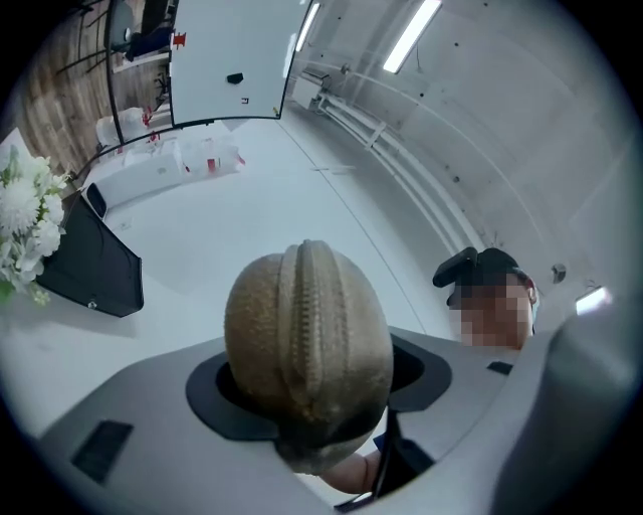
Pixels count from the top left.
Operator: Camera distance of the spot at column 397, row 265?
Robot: 130.7 cm
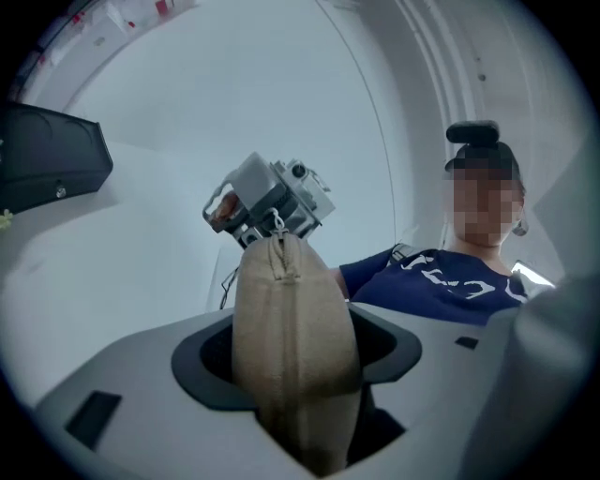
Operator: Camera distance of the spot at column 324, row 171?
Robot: 83.9 cm
